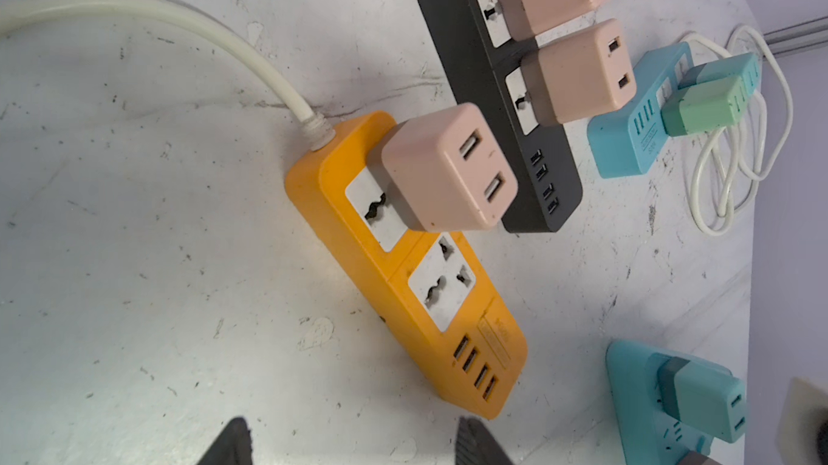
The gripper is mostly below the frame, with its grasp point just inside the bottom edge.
How far ahead along the tool axis is the orange strip @ x=377, y=271 from the TCP? 8.5 centimetres
hand lined up w/ the orange strip @ x=377, y=271 to within 3 centimetres? yes
